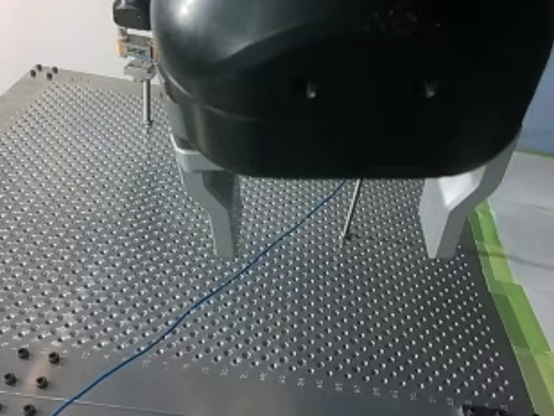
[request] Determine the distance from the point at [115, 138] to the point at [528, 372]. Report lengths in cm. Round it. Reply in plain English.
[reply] About 69 cm, straight-line.
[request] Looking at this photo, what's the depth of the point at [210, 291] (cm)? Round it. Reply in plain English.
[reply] Depth: 65 cm.
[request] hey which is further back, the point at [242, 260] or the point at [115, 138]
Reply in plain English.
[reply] I'd go with the point at [115, 138].
